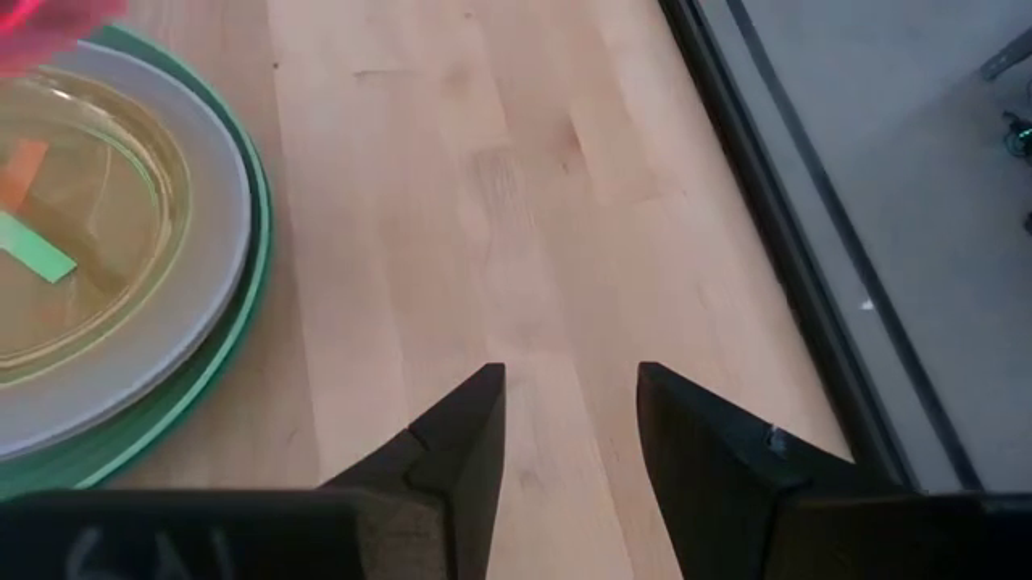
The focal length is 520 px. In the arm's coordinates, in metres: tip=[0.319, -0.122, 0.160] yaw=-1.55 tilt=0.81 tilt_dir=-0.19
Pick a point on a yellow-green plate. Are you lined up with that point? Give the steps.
Yellow-green plate: at (81, 242)
Spot straight below the gripper: (465, 465)
Error right in the picture ≈ -0.178 m
Error up in the picture ≈ 0.085 m
Picture right, in the arm's axes = (cos(yaw), sin(yaw)) = (cos(-1.55), sin(-1.55)) = (0.021, -1.000)
Picture up, in the arm's axes = (-sin(yaw), cos(yaw)) = (1.000, 0.021)
Move = error right × picture right + error up × picture up = -0.178 × (0.021, -1.000) + 0.085 × (1.000, 0.021) = (0.081, 0.180) m
New position = tip + move = (0.319, -0.122) + (0.081, 0.180) = (0.400, 0.058) m
Distance to move = √(0.081² + 0.180²) = 0.197 m
Lined up (within 0.02 m)? 0.197 ≥ 0.02, so no
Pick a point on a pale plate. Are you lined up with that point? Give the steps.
Pale plate: at (192, 306)
Spot straight below the gripper: (465, 465)
Error right in the picture ≈ -0.122 m
Error up in the picture ≈ 0.055 m
Picture right, in the arm's axes = (cos(yaw), sin(yaw)) = (cos(-1.55), sin(-1.55)) = (0.021, -1.000)
Picture up, in the arm's axes = (-sin(yaw), cos(yaw)) = (1.000, 0.021)
Move = error right × picture right + error up × picture up = -0.122 × (0.021, -1.000) + 0.055 × (1.000, 0.021) = (0.052, 0.123) m
New position = tip + move = (0.319, -0.122) + (0.052, 0.123) = (0.371, 0.001) m
Distance to move = √(0.052² + 0.123²) = 0.134 m
Lined up (within 0.02 m)? 0.134 ≥ 0.02, so no
